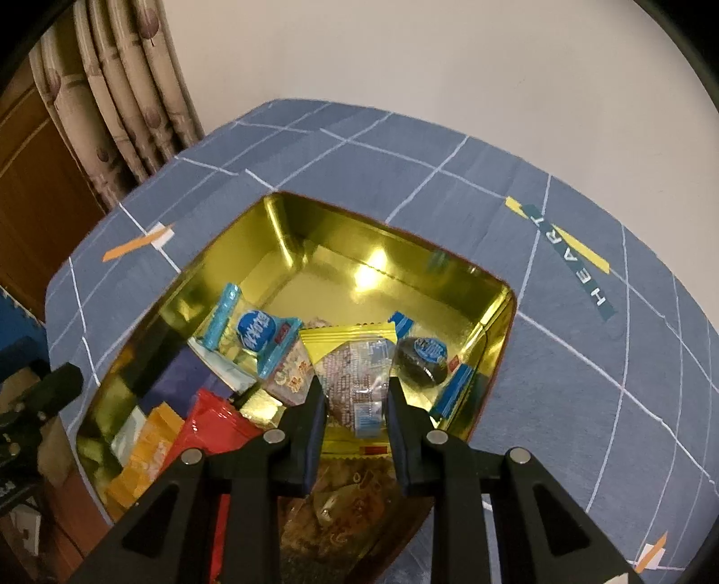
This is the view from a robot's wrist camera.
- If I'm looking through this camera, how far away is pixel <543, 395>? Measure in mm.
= 146
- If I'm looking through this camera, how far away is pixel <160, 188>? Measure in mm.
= 301
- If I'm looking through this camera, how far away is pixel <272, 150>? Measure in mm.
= 309
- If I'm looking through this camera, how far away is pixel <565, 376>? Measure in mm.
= 150
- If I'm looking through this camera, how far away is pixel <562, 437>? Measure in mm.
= 130
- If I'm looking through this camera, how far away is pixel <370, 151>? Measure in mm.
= 290
